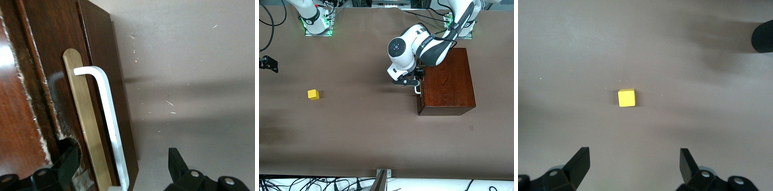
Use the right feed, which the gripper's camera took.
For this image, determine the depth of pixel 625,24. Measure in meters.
0.484 meters
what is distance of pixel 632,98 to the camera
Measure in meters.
0.481 meters
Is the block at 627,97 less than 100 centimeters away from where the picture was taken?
yep
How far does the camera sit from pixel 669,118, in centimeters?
55.0 centimeters
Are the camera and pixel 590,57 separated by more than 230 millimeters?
yep
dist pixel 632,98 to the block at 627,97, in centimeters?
1.5 centimeters
